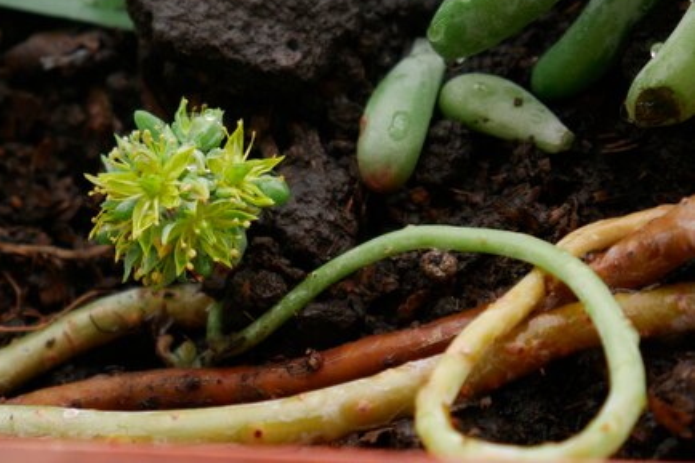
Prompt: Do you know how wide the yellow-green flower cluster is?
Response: 0.02 m

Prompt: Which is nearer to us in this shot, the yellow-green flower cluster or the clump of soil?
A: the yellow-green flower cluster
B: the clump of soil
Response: A: the yellow-green flower cluster

